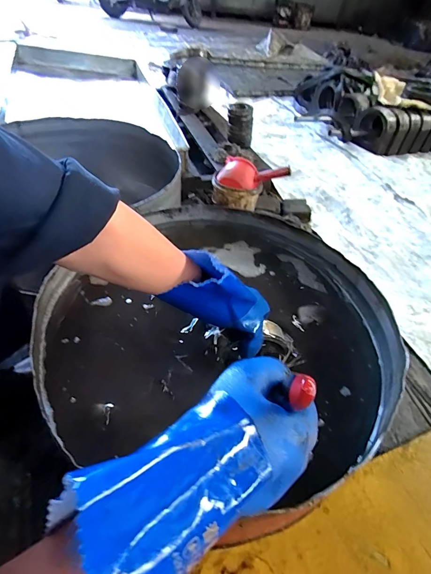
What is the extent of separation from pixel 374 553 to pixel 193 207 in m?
0.783

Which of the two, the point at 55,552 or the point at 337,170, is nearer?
the point at 55,552

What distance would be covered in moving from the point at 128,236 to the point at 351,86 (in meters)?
2.535

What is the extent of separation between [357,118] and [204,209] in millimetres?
1819

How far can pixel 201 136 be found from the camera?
1737 millimetres

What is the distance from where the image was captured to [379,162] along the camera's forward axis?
1926 millimetres

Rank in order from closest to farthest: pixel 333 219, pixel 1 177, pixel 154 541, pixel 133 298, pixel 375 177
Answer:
pixel 154 541 < pixel 1 177 < pixel 133 298 < pixel 333 219 < pixel 375 177

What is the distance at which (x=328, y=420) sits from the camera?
0.478m

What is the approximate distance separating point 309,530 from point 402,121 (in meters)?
2.091

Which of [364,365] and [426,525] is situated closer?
[364,365]

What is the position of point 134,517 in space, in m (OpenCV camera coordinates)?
(-0.039, 0.110, 0.159)

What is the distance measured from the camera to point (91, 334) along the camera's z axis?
21.26 inches

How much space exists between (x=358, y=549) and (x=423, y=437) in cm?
31.0

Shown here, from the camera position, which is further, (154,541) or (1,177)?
(1,177)

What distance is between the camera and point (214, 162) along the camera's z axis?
1530mm

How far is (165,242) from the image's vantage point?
40.0cm

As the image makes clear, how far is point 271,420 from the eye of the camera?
0.229 m

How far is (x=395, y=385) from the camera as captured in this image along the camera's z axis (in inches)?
17.79

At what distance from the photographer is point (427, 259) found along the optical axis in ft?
4.380

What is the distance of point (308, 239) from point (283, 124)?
182.2cm

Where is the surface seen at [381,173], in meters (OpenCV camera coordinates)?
(0.929, -0.633, 1.856)

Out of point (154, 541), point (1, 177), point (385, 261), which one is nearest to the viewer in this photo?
point (154, 541)

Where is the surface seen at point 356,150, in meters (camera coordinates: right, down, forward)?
(0.841, -0.818, 1.988)
